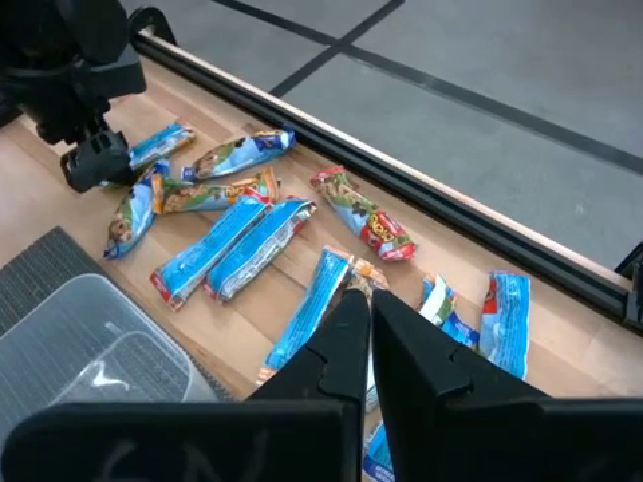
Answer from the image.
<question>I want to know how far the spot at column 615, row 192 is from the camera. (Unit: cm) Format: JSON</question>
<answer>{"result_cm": 139.6}</answer>
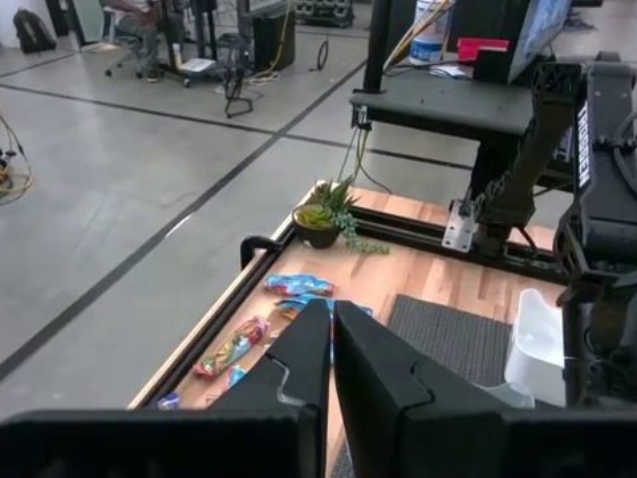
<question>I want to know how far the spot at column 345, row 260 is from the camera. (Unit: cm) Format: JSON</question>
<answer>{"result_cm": 82.5}</answer>
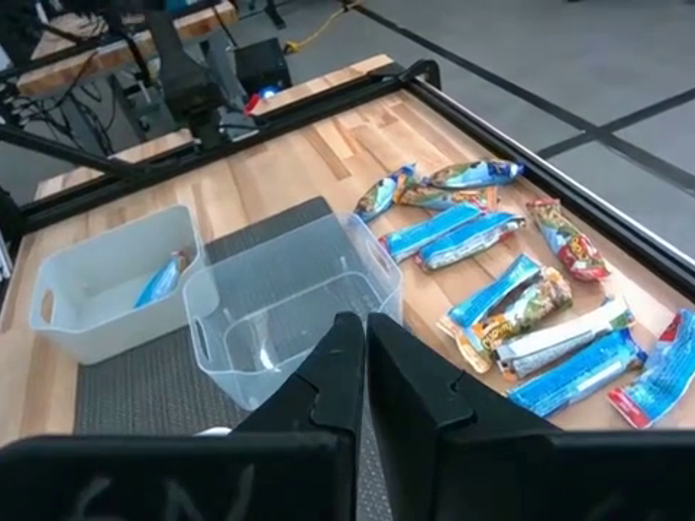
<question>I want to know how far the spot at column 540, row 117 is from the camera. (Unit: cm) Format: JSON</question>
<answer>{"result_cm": 228.9}</answer>
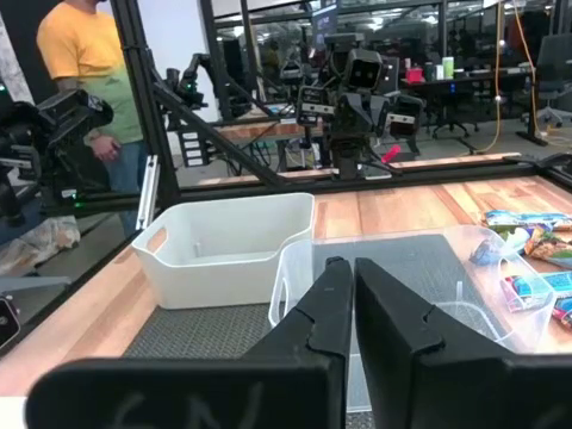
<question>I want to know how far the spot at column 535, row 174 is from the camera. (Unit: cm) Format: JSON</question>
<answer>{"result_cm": 69.4}</answer>
